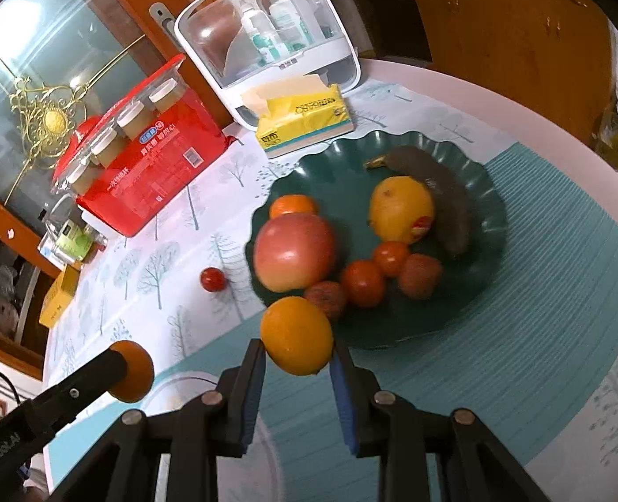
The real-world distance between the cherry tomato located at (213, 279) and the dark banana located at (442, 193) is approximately 232 mm.
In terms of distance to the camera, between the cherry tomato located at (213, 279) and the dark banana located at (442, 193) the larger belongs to the cherry tomato.
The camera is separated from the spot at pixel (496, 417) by 121 mm.
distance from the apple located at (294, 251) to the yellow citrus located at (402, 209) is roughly 83 mm
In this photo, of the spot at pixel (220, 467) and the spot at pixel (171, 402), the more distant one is the spot at pixel (171, 402).
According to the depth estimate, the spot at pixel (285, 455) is 159 mm from the camera.
